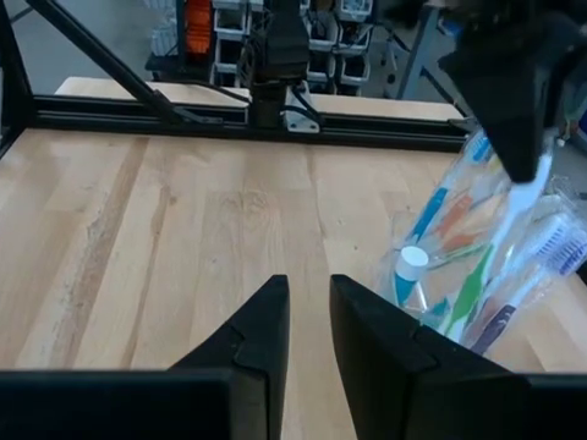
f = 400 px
Camera-to-surface at 180,243 range? (in cm) Round it. Answer: About 43cm
Camera-to-surface at 520,342 range? (in cm) Round it. Answer: About 39cm
From this vantage point, how far off is the surface at 478,286? (in cm) Round it. Answer: About 27cm
Can you tell how far the surface at 365,207 is from the camera? (in cm) Round it. Answer: About 52cm
Figure out whether the surface at 6,335 or the surface at 259,308 is nearer the camera. Answer: The surface at 259,308
Please determine how far apart the surface at 6,335 and the surface at 235,317 are. (in cm) Round it. Answer: About 35cm
